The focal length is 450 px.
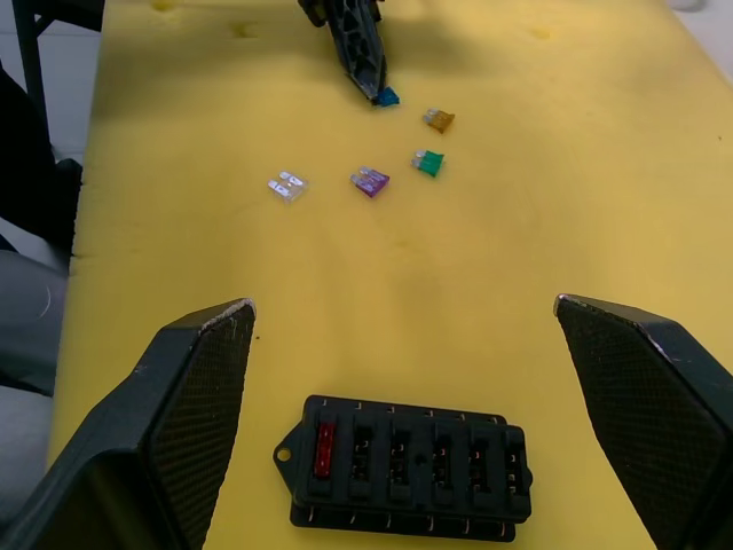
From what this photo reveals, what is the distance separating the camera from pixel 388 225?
252 mm

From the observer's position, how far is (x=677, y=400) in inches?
2.57

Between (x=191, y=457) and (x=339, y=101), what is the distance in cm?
27.1

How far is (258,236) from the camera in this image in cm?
24.2

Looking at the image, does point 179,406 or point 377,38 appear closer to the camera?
point 179,406

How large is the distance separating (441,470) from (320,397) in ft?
0.18

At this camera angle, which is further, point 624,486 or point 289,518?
point 289,518

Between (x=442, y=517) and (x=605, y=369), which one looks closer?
(x=605, y=369)

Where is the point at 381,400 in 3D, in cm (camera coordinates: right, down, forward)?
(0.6, 5.8, 20.4)

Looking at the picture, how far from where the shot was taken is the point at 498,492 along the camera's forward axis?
166 mm

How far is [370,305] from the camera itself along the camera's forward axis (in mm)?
227

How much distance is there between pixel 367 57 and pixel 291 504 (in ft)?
0.87

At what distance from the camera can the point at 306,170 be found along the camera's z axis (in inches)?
10.49

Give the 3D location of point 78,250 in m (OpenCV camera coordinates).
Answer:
(-0.150, -0.012, 0.228)

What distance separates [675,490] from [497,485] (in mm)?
113

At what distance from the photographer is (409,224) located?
10.02 inches

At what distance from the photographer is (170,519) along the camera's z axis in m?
0.06

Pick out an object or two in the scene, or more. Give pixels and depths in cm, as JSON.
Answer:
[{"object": "black fuse box", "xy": [407, 465], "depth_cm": 17.0}, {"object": "red fuse", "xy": [325, 448], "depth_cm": 17.0}]
